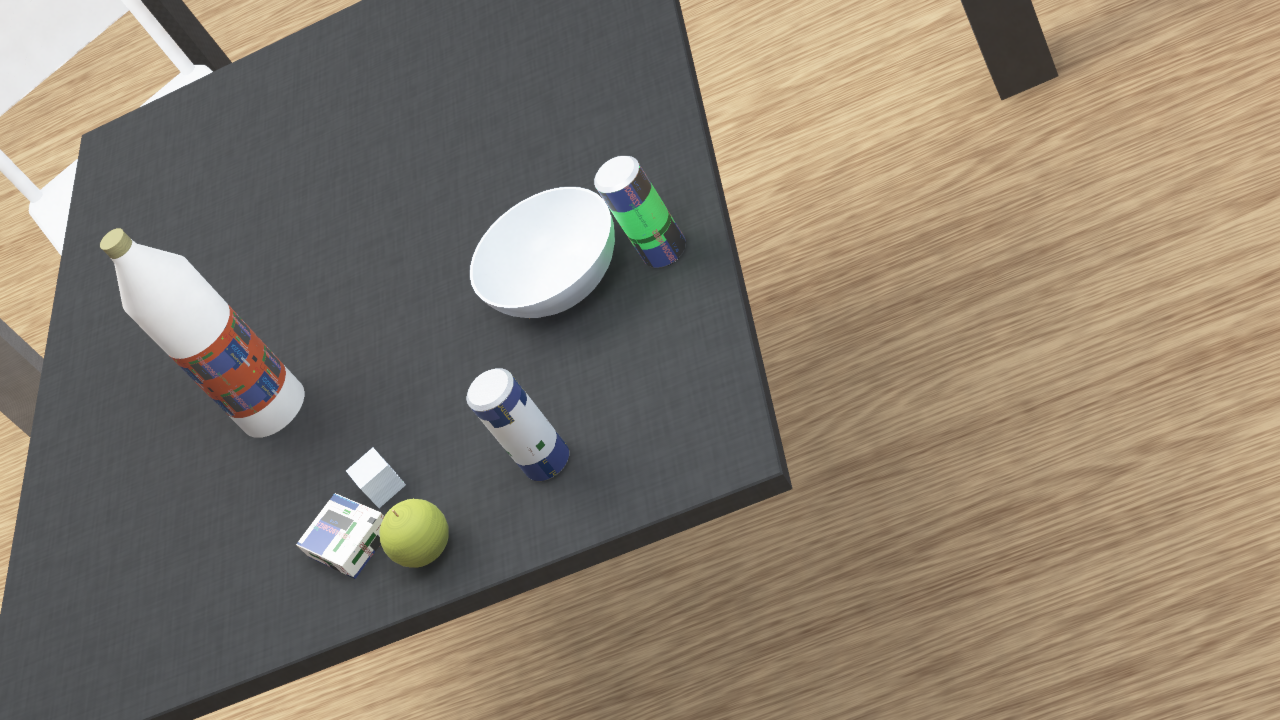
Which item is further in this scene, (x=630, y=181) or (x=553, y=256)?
(x=553, y=256)

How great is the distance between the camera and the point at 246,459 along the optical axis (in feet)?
6.828

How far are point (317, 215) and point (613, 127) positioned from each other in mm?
433

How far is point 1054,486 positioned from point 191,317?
4.156 feet

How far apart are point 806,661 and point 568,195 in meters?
0.867

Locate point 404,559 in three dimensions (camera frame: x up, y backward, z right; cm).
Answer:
(-20.4, -181.1, -24.1)

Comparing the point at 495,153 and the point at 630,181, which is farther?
the point at 495,153

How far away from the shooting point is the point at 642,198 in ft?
6.237

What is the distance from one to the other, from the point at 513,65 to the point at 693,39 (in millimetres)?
1301

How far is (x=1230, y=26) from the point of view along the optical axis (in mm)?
2969

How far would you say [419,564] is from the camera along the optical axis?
5.971ft

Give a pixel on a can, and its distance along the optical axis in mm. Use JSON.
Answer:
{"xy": [518, 424], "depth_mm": 1780}

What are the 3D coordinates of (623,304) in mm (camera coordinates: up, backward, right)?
(62, -1966, -18)

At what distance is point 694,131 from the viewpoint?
2.101m

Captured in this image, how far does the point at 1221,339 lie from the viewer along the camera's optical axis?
101.81 inches

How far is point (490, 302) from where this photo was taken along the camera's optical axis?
1.967 metres

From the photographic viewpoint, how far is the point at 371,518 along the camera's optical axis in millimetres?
1885

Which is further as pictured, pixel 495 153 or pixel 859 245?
pixel 859 245
